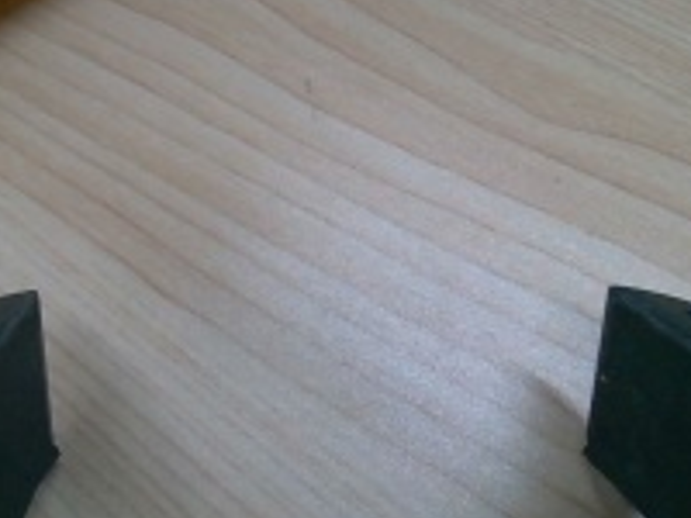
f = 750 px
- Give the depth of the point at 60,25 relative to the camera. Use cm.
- About 14.3 cm.
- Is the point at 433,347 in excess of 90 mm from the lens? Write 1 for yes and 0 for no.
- 1
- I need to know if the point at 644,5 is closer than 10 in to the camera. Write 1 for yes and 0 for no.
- 1
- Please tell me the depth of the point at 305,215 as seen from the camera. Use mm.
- Somewhere near 126 mm.
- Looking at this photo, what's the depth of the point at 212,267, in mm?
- About 119 mm from the camera.
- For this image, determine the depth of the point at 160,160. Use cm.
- Somewhere near 12.9 cm.
